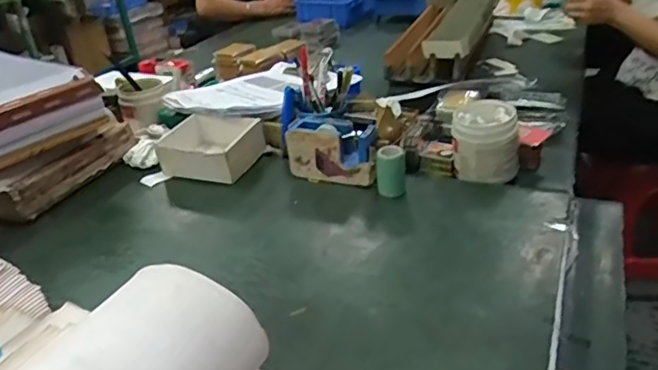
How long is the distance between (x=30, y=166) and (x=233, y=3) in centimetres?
113.7

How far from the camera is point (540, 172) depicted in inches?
33.99

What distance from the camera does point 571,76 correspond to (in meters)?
1.156

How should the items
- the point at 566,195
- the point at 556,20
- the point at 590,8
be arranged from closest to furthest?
the point at 566,195, the point at 590,8, the point at 556,20

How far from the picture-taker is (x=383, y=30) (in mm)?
1618

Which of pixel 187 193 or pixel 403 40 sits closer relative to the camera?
pixel 187 193

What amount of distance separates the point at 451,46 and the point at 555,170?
0.381 metres

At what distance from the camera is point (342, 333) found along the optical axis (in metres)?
0.569

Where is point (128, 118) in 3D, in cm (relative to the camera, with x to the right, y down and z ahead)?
(-39.0, -13.0, 107.7)

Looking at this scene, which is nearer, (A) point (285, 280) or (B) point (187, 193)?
(A) point (285, 280)

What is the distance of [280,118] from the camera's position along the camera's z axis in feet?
3.128

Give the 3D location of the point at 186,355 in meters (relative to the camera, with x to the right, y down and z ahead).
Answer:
(-0.100, 0.120, 0.391)

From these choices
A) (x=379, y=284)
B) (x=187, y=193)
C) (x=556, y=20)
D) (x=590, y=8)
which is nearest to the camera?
(x=379, y=284)

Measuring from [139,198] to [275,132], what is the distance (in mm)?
251

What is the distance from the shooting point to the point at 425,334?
22.14 inches

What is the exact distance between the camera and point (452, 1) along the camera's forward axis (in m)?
1.453

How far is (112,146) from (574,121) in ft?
2.579

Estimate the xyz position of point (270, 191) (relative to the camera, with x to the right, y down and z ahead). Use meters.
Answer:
(-0.089, 0.009, 0.834)

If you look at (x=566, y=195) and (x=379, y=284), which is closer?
(x=379, y=284)

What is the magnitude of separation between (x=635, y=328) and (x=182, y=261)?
130.3 cm

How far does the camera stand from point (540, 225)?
694 mm

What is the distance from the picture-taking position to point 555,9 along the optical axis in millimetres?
1473

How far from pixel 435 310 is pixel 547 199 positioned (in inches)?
10.24
